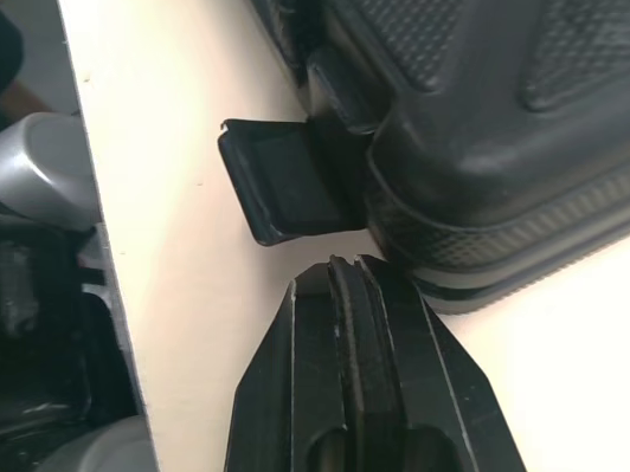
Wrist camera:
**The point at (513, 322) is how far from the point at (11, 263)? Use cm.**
Roughly 24.4 centimeters in a straight line.

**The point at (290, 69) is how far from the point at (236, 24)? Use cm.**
Roughly 7.8 centimeters in a straight line.

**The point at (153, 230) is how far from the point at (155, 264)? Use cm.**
Roughly 1.1 centimeters in a straight line.

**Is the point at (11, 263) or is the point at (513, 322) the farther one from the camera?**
The point at (11, 263) is deeper.

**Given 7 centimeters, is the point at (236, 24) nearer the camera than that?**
No.

